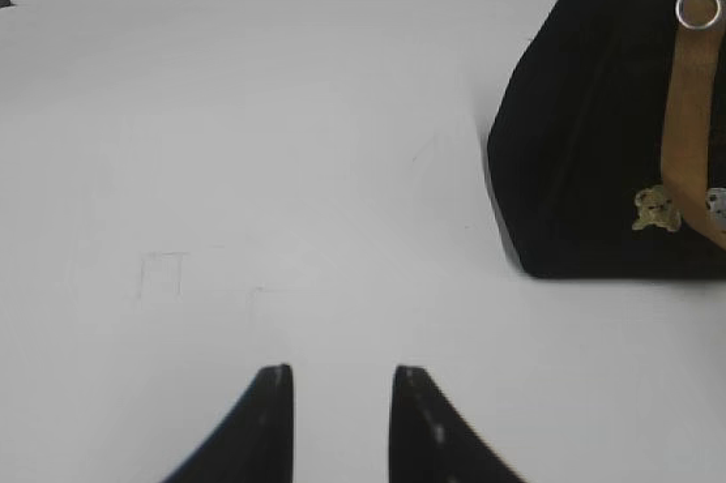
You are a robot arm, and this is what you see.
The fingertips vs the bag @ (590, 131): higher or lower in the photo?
Lower
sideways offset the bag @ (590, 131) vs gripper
Right 15.6 centimetres
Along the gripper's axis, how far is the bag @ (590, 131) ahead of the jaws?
29.6 centimetres
